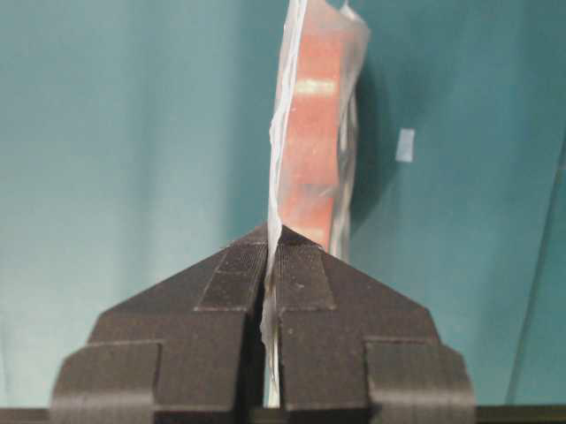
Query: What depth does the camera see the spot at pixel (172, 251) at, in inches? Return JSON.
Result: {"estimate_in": 14.0}
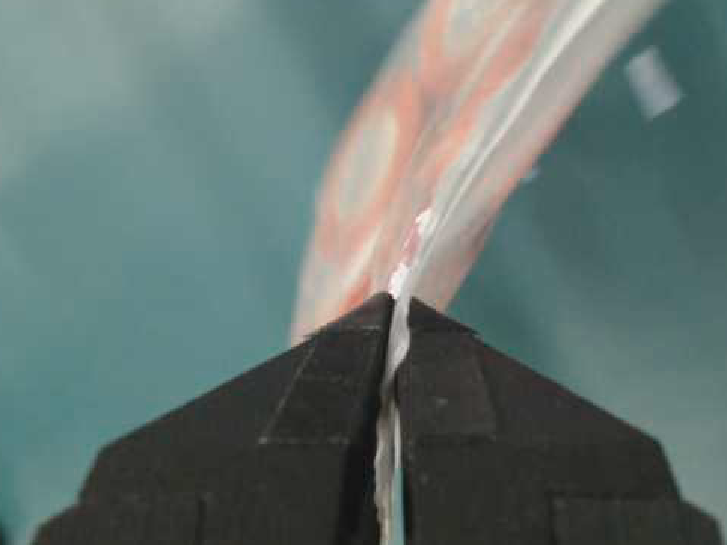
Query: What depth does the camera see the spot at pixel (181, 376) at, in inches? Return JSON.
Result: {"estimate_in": 15.2}
